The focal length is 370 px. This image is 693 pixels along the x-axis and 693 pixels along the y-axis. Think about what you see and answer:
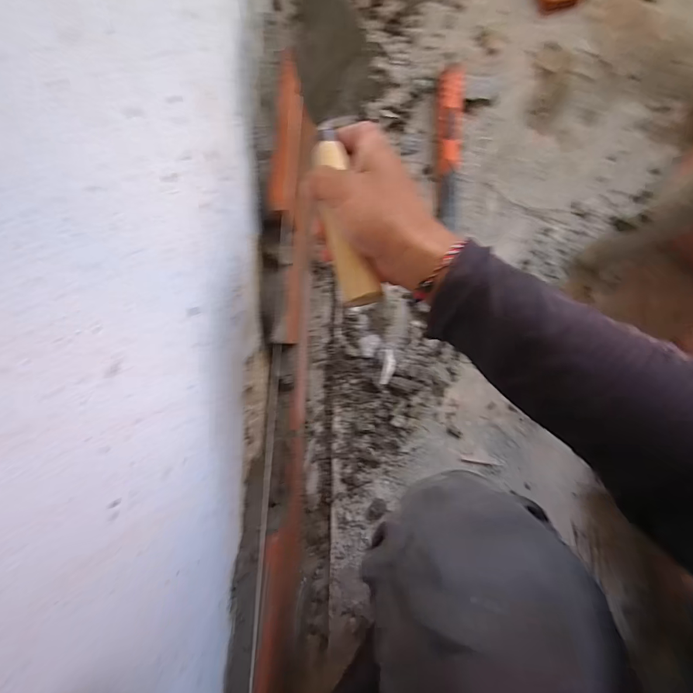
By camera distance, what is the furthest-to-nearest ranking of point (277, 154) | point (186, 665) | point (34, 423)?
point (277, 154)
point (186, 665)
point (34, 423)

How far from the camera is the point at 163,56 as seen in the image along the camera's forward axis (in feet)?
0.681

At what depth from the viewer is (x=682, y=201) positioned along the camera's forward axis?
321mm

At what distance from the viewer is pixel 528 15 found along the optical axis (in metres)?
0.538

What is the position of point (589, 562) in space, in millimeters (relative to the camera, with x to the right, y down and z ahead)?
(326, 285, 516)

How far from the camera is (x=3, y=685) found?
0.151 m

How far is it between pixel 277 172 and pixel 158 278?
194 millimetres

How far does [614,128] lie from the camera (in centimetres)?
52.3

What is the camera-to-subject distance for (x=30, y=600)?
159 millimetres

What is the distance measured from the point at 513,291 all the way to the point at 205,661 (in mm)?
393

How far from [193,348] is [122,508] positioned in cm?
10.8

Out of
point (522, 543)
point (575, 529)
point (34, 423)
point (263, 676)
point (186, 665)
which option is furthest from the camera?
point (575, 529)

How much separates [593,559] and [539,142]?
0.595 meters

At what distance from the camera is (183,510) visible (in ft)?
0.906

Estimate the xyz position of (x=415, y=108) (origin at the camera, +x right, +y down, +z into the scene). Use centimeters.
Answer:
(10.8, -37.2, 54.8)

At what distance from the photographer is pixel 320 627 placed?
0.556m

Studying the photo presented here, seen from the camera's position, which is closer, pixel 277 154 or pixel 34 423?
pixel 34 423

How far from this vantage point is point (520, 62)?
0.534m

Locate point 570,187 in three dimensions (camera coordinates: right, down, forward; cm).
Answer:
(33.3, -23.9, 52.9)

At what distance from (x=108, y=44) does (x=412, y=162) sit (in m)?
0.463

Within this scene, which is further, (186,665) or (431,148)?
(431,148)

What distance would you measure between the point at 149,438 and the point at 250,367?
0.180m
